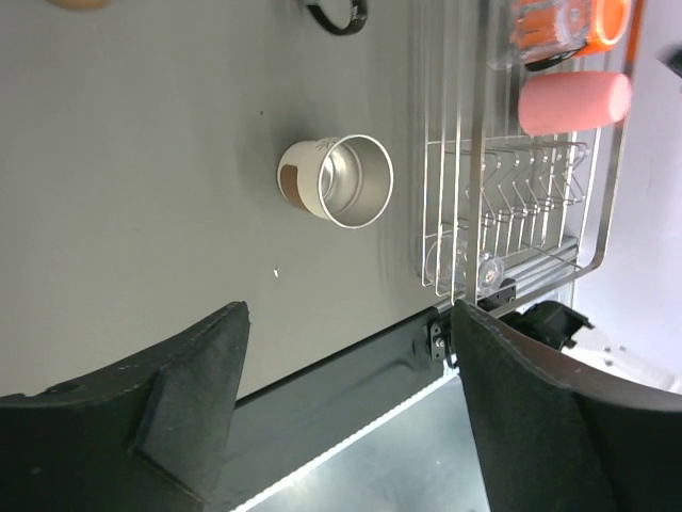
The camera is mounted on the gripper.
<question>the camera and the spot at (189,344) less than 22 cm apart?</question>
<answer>Yep</answer>
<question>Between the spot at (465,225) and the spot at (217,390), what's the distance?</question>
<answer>50.5 cm</answer>
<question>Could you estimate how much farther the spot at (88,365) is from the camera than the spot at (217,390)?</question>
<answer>21.5 cm</answer>
